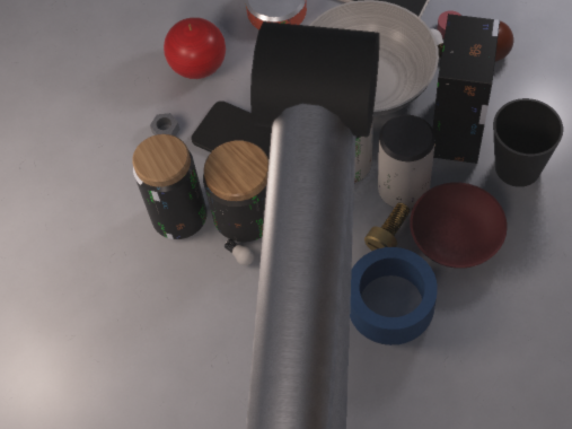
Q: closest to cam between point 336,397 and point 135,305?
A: point 336,397
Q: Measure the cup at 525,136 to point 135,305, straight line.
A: 0.53 m
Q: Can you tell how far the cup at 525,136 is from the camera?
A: 1.28 m
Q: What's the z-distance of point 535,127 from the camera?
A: 1.26 m
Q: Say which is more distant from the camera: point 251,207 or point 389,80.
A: point 389,80
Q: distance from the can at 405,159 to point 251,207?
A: 0.19 m
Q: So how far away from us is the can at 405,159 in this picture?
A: 1.16 m
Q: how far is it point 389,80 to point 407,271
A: 0.30 m
